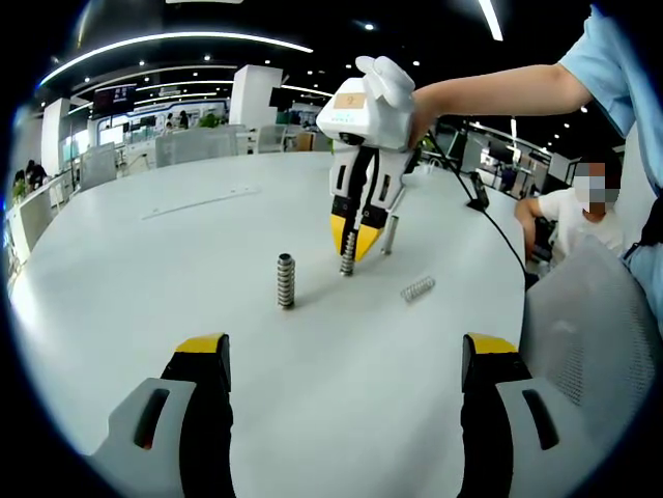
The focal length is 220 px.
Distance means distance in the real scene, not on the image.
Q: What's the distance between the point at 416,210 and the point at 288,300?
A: 0.439m
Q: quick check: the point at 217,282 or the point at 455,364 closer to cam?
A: The point at 455,364
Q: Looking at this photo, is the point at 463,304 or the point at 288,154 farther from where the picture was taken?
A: The point at 288,154
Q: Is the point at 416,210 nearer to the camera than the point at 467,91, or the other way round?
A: The point at 467,91
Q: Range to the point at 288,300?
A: 0.203m
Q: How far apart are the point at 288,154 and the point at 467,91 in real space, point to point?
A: 1.082m
